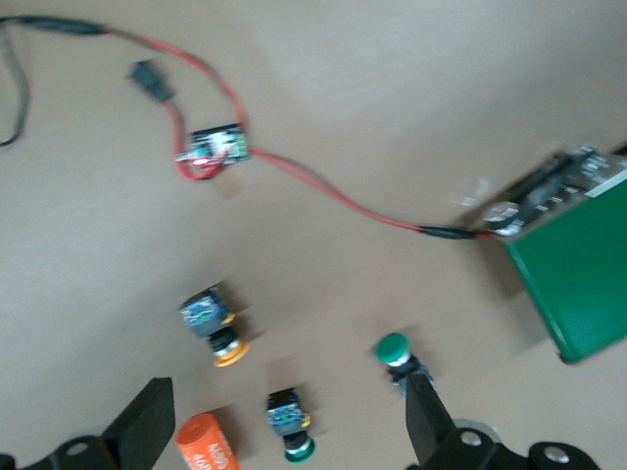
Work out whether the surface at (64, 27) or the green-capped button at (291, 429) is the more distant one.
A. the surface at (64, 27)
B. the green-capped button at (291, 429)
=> B
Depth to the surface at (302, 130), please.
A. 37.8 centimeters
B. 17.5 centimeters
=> A
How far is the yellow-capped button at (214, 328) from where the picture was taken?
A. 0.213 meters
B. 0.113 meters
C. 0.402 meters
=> C
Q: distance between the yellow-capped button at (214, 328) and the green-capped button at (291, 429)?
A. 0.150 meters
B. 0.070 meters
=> A
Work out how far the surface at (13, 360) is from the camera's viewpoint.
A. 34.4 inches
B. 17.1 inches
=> B
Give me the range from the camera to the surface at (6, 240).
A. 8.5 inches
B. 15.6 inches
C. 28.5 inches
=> B
